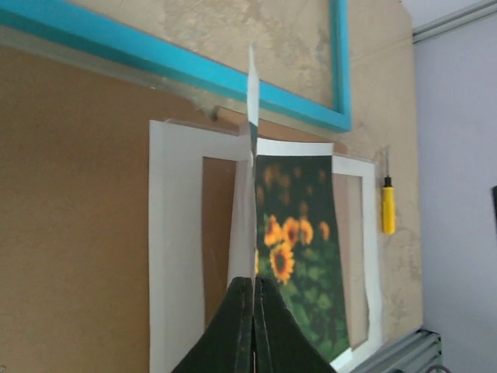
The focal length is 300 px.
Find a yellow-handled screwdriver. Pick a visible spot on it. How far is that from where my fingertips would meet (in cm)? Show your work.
Where the fingertips would meet: pixel (253, 294), depth ≈ 9.5 cm
Yellow-handled screwdriver: pixel (389, 198), depth ≈ 52.5 cm
Ahead = object depth - fingertip depth = 52.5 - 9.5 = 43.0 cm
Right of the fingertips ≈ 24.2 cm
Down from the fingertips ≈ -1.5 cm
Straight-line distance = √(ahead² + right² + down²) = √(43.0² + 24.2² + (-1.5)²) = 49.4 cm
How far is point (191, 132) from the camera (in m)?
0.268
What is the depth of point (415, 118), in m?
0.684
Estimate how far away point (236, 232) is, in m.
0.295
